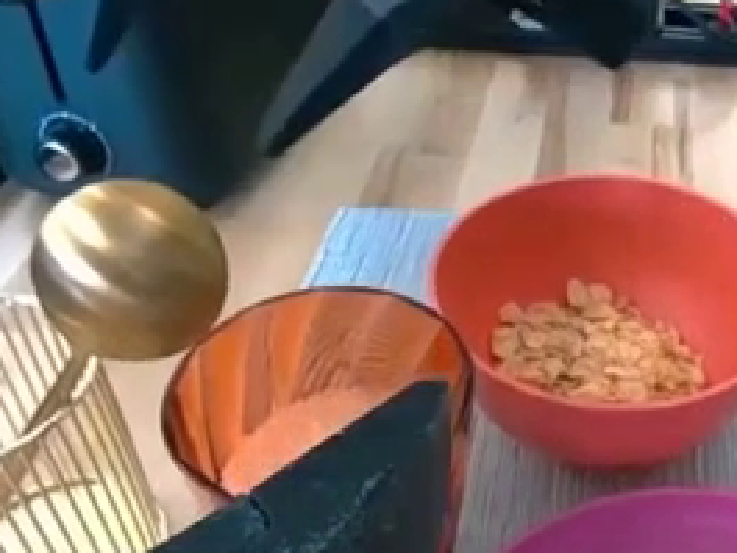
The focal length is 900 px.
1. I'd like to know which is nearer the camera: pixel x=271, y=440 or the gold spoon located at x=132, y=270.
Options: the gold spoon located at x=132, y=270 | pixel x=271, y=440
the gold spoon located at x=132, y=270
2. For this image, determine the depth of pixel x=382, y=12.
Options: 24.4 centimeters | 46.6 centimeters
24.4 centimeters
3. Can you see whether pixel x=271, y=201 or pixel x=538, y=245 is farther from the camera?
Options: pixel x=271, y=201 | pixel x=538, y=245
pixel x=271, y=201
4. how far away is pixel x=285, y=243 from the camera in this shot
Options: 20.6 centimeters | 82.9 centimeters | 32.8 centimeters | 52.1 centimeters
52.1 centimeters
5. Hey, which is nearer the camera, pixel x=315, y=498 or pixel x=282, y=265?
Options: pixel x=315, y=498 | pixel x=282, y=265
pixel x=315, y=498
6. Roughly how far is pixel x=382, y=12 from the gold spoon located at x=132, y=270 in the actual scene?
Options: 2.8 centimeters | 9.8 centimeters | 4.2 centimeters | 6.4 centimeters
9.8 centimeters
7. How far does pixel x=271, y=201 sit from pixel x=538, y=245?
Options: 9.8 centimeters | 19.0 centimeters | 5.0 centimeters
19.0 centimeters
